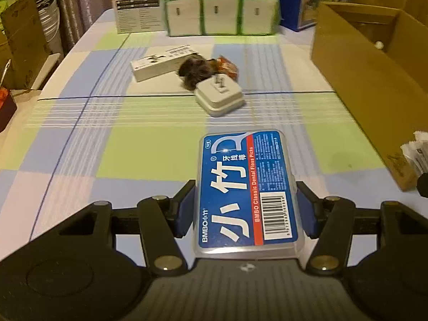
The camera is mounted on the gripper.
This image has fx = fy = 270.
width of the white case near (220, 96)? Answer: 0.069m
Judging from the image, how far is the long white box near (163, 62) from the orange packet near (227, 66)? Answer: 0.119m
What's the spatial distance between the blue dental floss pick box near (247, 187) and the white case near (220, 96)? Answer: 0.275m
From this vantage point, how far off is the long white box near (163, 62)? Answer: 0.463m
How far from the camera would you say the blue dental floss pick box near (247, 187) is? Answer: 0.135m
